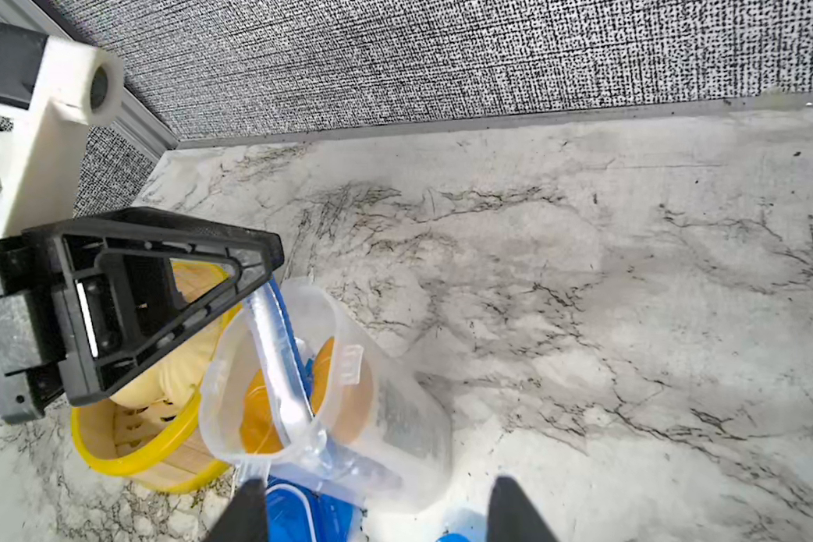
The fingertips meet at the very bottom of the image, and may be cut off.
> Please say whether the folding toothbrush seen at (276,359) lies to the right of the robot's hand. (Y/N)
N.
> How far ahead of your fingertips is the folding toothbrush seen at (276,359), counting only the way the gripper faces? I need it in inches. No need to be exact. Leave out the unit.
4
